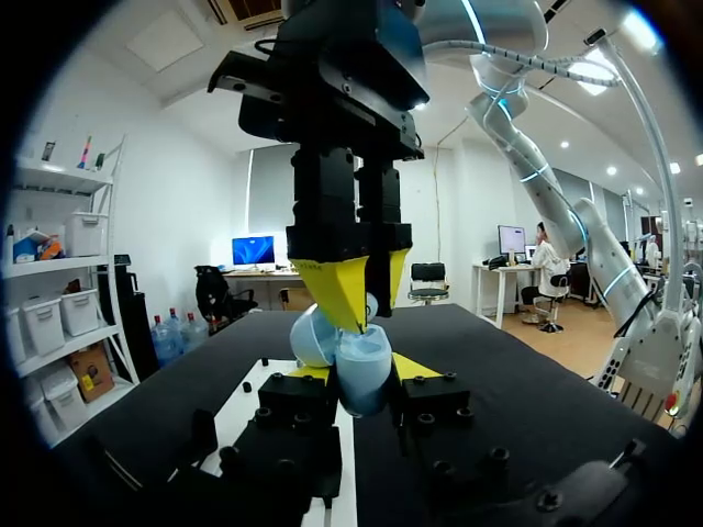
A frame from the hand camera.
| camera range to the spot at [176, 293] (m) | 1.8 |
| nearer item, the spot at [427, 237] vs the spot at [392, 367] | spot at [392, 367] |
| point-to-point distance the spot at [281, 426]–the spot at [176, 293] (m) | 2.5 |
| dist the spot at [475, 205] to the spot at [476, 404] (m) | 2.8 |
| the spot at [281, 426]-the spot at [475, 205] closer to camera | spot at [281, 426] |
| measured distance the spot at [392, 367] to the spot at [427, 237] (m) | 2.8 |
